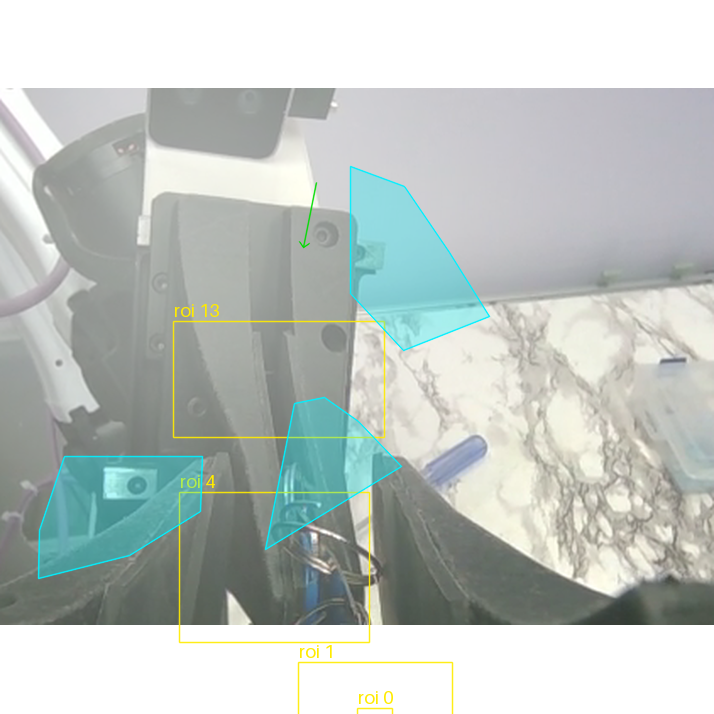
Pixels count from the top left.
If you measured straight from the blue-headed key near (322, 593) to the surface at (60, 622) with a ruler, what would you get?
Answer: I get 3.2 inches.
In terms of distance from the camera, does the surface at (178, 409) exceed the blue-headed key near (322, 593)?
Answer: Yes.
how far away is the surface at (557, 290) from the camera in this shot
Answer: Somewhere near 34.1 inches.
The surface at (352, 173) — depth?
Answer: I'd estimate 28.9 inches.
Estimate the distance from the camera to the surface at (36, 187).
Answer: It's 10.0 inches away.
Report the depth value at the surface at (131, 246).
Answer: 10.0 inches from the camera.
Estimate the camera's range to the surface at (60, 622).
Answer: The depth is 2.3 inches.
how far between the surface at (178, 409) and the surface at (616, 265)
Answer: Straight line: 32.0 inches.
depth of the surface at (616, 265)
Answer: That's 35.0 inches.
